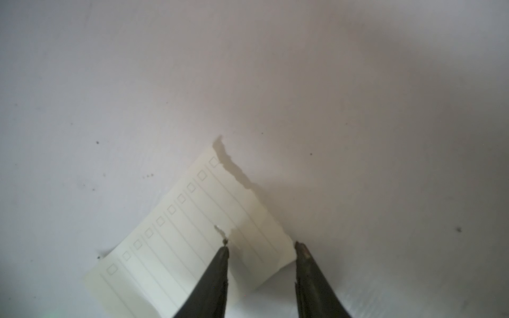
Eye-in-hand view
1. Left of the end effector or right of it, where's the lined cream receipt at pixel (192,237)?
Easy: left.
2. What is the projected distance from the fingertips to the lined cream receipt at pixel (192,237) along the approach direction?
That'd be 0.9 cm.
